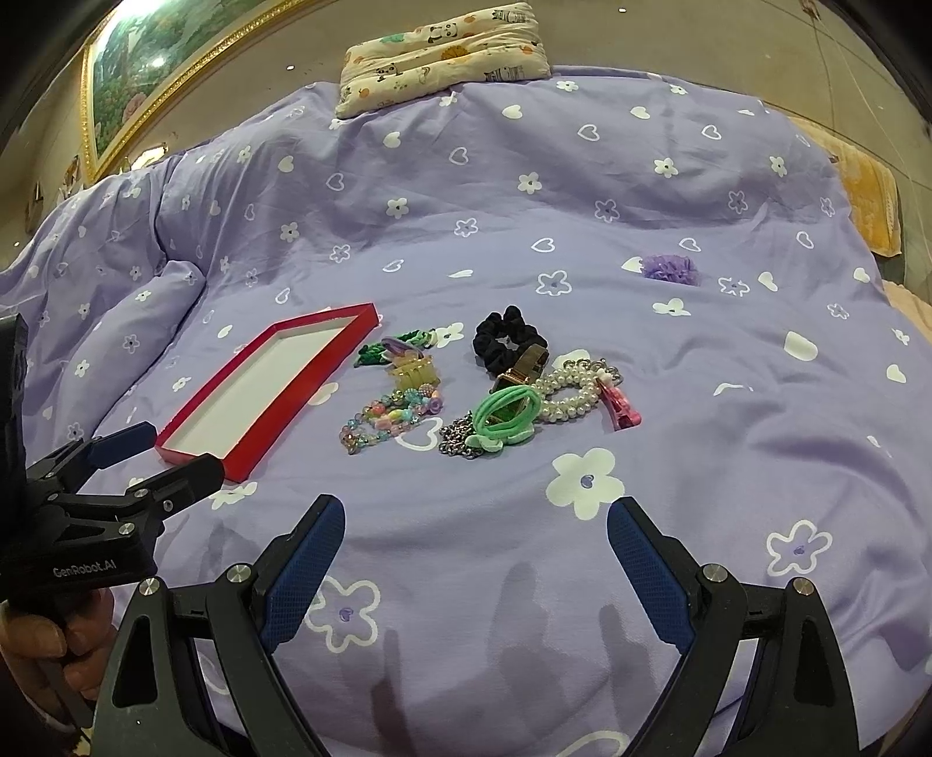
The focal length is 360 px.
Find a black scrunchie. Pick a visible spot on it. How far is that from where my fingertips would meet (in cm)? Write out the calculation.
Where the fingertips would meet: pixel (476, 498), depth ≈ 12.9 cm
Black scrunchie: pixel (496, 356), depth ≈ 30.5 cm
Forward = object depth - fingertip depth = 30.5 - 12.9 = 17.6 cm
Right of the fingertips ≈ 1.8 cm
Down from the fingertips ≈ -7.4 cm
Distance = √(forward² + right² + down²) = √(17.6² + 1.8² + (-7.4)²) = 19.2 cm
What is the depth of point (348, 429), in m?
0.278
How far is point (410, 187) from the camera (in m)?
0.581
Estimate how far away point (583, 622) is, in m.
0.130
